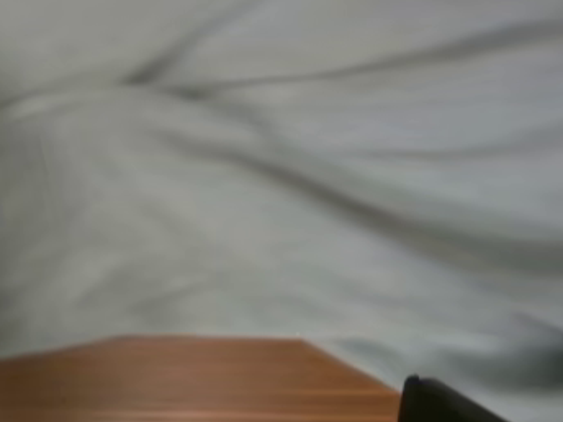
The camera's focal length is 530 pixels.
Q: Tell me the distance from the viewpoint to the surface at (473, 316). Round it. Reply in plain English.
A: I'd estimate 22 cm.
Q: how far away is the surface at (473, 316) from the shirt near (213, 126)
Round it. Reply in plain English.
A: Approximately 13 cm.
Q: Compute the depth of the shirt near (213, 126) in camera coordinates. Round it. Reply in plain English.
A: Around 23 cm.
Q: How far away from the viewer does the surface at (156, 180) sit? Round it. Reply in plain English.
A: Somewhere near 24 cm.
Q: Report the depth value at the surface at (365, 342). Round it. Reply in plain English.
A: The surface at (365, 342) sits about 23 cm away.
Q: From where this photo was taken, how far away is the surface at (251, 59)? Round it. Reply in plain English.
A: I'd estimate 23 cm.
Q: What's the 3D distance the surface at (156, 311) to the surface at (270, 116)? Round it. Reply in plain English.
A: Around 10 cm, point to point.
